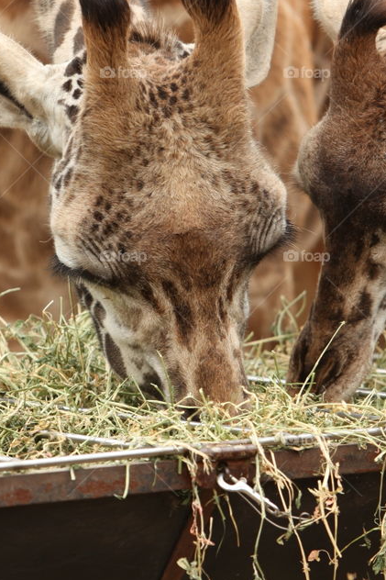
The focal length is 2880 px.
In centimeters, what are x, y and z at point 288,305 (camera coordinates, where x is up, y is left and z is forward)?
(-5, -33, 1002)

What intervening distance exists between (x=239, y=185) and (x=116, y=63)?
426 mm

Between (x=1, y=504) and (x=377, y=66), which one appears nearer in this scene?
(x=1, y=504)

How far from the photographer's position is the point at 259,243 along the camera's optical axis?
23.7ft

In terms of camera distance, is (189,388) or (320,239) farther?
(320,239)

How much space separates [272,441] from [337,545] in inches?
13.1

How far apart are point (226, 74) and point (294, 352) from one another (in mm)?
1004

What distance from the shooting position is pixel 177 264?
6.88 m

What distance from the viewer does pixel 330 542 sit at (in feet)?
19.3

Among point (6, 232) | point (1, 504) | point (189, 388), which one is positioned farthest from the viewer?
point (6, 232)

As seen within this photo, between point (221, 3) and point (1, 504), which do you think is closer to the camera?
point (1, 504)

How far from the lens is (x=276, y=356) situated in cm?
886

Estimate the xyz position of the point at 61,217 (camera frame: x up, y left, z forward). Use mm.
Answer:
(183, 329, 7235)

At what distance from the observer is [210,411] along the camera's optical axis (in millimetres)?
6504

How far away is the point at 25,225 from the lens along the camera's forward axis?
10.4m

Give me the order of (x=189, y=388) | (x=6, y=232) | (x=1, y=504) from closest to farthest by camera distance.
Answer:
(x=1, y=504), (x=189, y=388), (x=6, y=232)

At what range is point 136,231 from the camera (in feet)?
22.7

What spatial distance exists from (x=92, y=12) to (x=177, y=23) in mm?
2937

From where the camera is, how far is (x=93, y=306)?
24.6ft

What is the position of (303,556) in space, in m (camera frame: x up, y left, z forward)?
(-0.53, -0.22, 5.69)

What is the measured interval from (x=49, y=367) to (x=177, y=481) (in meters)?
2.34

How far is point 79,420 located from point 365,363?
1184mm

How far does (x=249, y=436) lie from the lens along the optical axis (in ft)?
19.2
